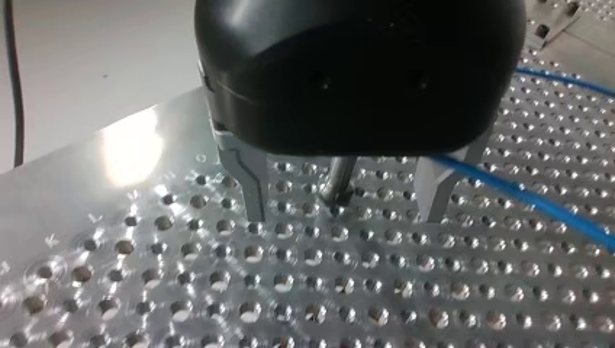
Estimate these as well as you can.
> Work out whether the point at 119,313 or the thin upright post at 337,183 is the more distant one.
The thin upright post at 337,183.
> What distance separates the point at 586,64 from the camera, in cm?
37.8 centimeters.
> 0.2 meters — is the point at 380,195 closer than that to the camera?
Nope.
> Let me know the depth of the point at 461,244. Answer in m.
0.231 meters.
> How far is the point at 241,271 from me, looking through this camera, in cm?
20.0 centimeters.
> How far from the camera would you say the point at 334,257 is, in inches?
8.4 inches.
